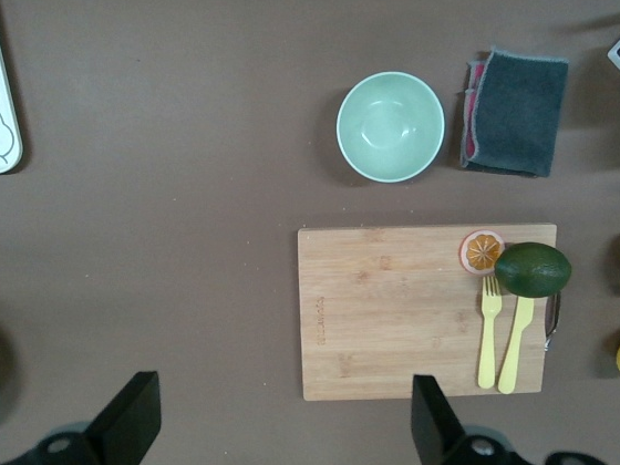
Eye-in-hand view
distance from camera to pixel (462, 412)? 23.7 inches
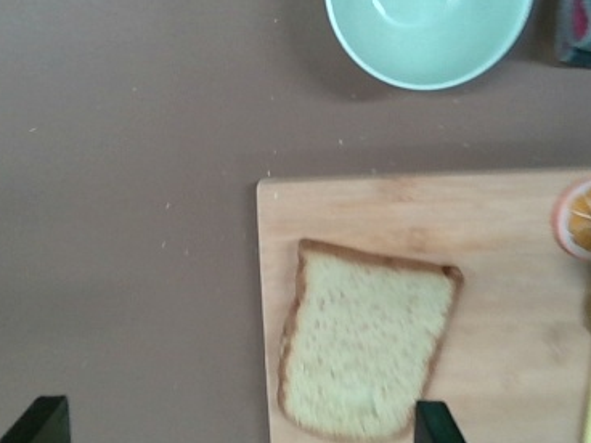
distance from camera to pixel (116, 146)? 17.0 inches
